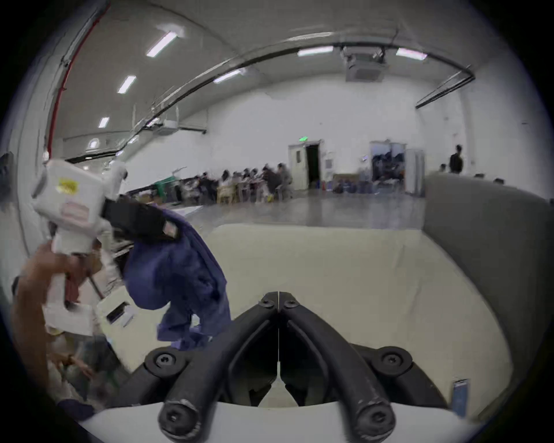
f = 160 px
The photo places pixel (x=301, y=227) at a depth of 1.5m.
distance from pixel (x=279, y=157) to pixel (x=240, y=296) is roughly 7.2m
Looking through the camera, pixel (x=279, y=157) is about 7.1m away.
Depth comparison of pixel (x=342, y=150) and pixel (x=181, y=151): the farther is pixel (x=181, y=151).
